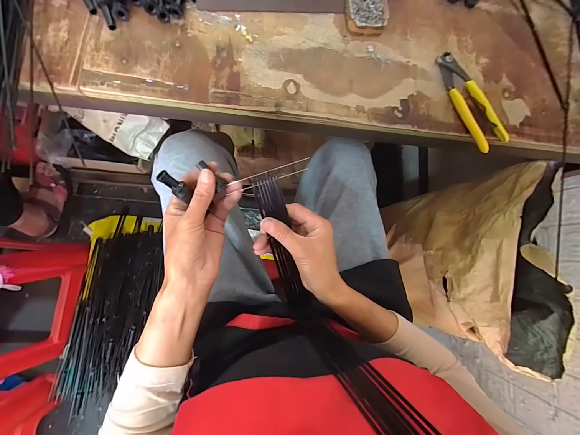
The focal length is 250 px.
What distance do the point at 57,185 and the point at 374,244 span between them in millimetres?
957

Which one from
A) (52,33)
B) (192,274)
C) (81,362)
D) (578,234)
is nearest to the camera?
(192,274)

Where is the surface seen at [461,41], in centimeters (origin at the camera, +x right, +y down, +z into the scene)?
(27.5, -28.2, 40.3)

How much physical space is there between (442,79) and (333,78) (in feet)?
0.56

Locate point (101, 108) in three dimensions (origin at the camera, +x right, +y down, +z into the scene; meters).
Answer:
(-0.270, -0.156, 0.359)

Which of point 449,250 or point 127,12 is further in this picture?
point 449,250

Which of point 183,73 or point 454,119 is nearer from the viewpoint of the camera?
point 183,73

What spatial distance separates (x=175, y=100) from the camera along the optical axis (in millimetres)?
339

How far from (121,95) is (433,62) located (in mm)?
461

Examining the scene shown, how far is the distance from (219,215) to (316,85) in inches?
9.31

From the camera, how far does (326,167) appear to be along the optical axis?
0.48 meters

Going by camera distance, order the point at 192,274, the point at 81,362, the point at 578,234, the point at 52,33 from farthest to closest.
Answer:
the point at 81,362
the point at 578,234
the point at 52,33
the point at 192,274

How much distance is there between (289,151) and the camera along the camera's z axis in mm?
1123

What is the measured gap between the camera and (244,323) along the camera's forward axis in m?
0.38

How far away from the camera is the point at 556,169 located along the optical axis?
470mm

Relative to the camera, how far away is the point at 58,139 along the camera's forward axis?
2.596 ft

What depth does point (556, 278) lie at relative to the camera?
0.47 m

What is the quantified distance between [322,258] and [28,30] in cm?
46.8

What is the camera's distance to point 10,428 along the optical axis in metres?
0.70

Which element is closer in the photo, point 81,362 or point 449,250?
point 449,250

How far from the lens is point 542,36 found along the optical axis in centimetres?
42.0

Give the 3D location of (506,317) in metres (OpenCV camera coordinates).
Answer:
(0.366, 0.169, 0.424)

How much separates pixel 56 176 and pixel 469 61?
1.10 metres
